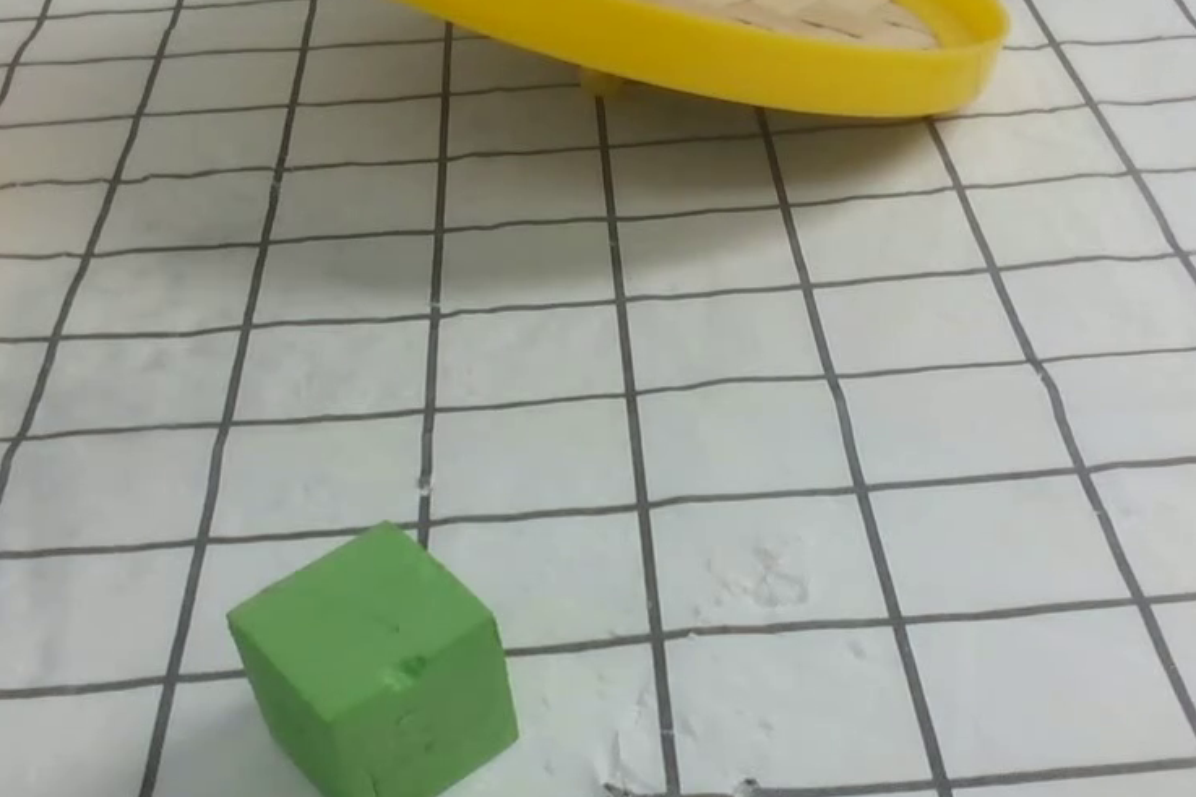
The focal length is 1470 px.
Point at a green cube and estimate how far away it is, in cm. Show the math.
Pixel: (367, 640)
Edges: (311, 564), (452, 783)
Span in the image = sqrt((452 - 311)**2 + (783 - 564)**2) = 260 px
Physical span ~ 4.7 cm
Distance from the camera = focal length * physical span / span in the image = 1470 * 4.7 / 260 = 26.6 cm
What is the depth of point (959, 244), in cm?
38.9
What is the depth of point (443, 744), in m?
0.258
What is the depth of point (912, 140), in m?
0.430
